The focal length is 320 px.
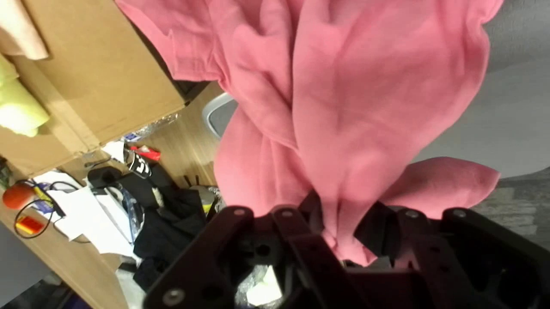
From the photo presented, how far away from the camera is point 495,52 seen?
0.195 m

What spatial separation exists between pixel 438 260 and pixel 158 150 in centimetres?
76.7

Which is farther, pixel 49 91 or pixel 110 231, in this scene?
pixel 110 231

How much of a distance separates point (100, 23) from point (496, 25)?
34.2 centimetres

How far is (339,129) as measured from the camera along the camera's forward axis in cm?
15.4

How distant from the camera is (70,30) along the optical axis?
1.092 ft

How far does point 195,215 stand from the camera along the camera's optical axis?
0.758 meters

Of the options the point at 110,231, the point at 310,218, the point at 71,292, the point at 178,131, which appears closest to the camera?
the point at 310,218

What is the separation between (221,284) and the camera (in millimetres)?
88

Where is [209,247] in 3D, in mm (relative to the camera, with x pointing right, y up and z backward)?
(-22, -29, -102)

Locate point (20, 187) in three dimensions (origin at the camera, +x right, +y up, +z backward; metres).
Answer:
(-0.786, -0.095, -0.969)

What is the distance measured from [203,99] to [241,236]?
23.07 inches

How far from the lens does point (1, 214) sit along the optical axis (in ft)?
3.669

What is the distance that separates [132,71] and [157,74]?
3.0 centimetres

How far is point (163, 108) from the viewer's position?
1.209 ft

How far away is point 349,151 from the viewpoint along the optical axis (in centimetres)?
14.9

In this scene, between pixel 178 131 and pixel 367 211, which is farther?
pixel 178 131
